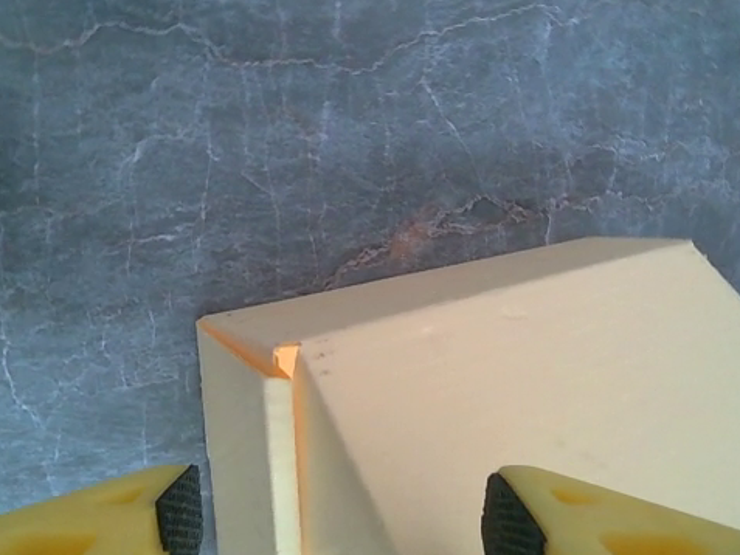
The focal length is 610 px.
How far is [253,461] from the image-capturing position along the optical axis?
4.76 inches

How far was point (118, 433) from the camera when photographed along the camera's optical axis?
139 mm

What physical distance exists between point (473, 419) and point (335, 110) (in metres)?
0.085

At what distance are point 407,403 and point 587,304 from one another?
0.063 m

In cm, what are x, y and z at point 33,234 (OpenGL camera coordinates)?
(-6.9, 0.9, -12.0)

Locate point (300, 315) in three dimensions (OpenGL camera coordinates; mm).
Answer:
(-16, -8, -135)

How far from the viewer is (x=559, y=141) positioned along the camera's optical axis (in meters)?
0.209

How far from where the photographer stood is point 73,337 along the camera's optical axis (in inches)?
5.08

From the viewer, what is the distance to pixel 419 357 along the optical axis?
122 mm

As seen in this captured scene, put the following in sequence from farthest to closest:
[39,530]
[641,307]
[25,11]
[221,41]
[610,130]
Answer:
1. [610,130]
2. [641,307]
3. [221,41]
4. [25,11]
5. [39,530]

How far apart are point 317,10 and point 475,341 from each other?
89 mm

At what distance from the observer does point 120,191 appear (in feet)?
0.423

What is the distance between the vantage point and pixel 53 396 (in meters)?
0.129

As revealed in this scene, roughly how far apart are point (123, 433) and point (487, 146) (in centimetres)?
13.2

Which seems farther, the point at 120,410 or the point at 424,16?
the point at 424,16

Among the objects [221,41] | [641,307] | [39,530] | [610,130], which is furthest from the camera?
[610,130]

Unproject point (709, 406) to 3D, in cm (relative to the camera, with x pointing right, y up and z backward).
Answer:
(8.0, -3.1, -14.9)

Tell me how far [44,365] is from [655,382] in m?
0.138

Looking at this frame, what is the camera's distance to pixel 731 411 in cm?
15.1

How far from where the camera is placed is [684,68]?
245mm

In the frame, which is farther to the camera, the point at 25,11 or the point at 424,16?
the point at 424,16

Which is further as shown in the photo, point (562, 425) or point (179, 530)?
point (562, 425)

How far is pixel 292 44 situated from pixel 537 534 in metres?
0.120
